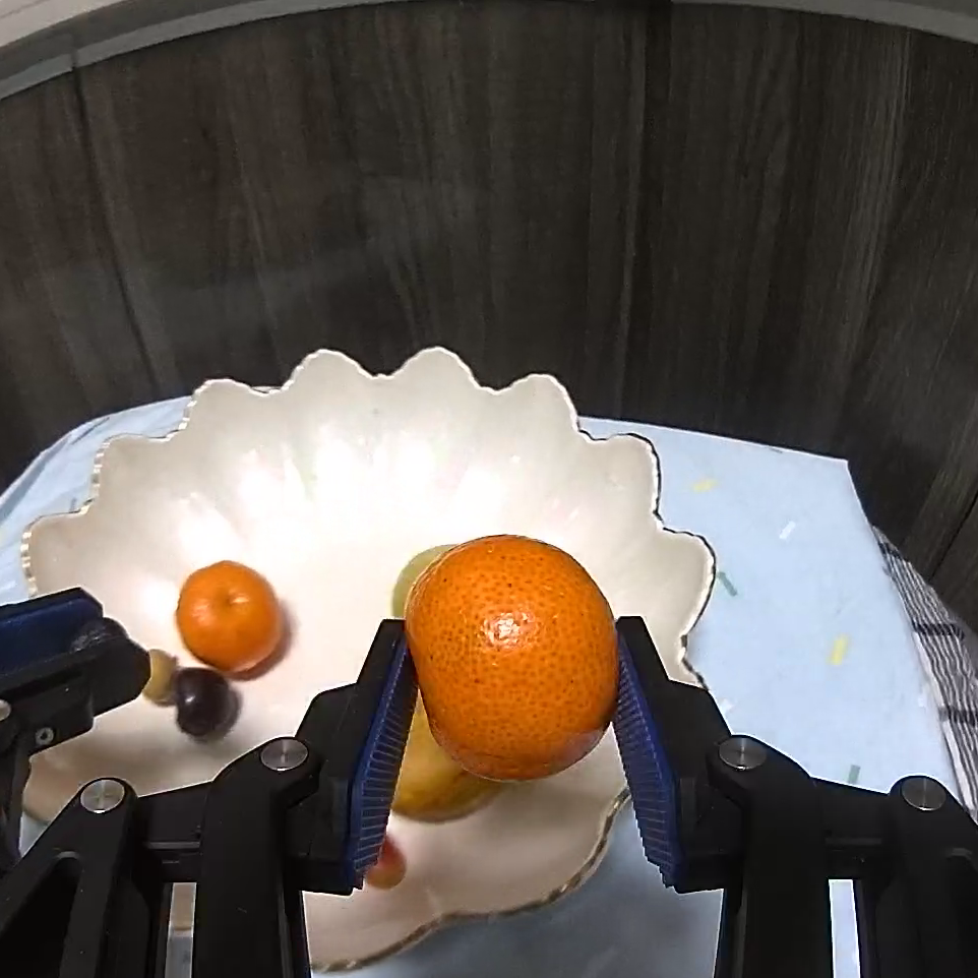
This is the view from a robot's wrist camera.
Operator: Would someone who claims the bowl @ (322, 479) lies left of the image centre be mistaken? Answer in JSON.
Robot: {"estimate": "no"}
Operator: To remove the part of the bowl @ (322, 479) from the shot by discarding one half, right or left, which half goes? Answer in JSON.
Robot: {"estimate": "left"}
